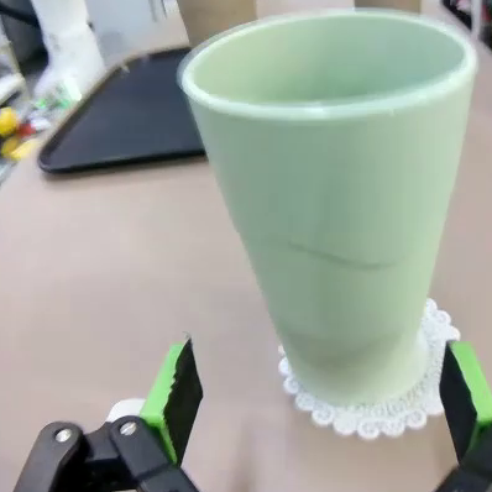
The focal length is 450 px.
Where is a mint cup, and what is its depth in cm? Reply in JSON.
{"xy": [330, 113], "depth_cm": 9.3}
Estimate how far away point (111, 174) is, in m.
0.395
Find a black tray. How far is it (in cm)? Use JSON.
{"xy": [132, 119], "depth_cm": 48.3}
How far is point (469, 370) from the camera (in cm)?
11.4
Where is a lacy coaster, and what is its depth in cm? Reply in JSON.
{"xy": [397, 415], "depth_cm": 20.0}
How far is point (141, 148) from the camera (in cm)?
42.0
